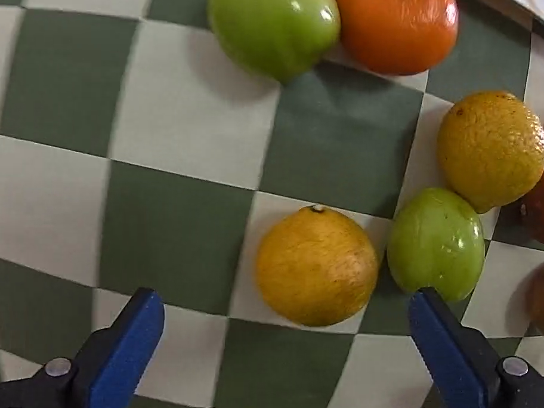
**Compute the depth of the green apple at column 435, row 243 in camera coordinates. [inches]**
I'd say 6.4 in.

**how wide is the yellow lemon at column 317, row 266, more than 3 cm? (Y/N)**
Y.

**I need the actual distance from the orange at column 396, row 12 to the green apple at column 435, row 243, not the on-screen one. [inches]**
Somewhere around 4.2 in.

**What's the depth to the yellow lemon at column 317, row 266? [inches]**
5.9 in.

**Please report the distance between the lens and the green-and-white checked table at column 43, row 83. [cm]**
Maybe 15.4 cm.

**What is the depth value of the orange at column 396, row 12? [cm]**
Maybe 13.6 cm.

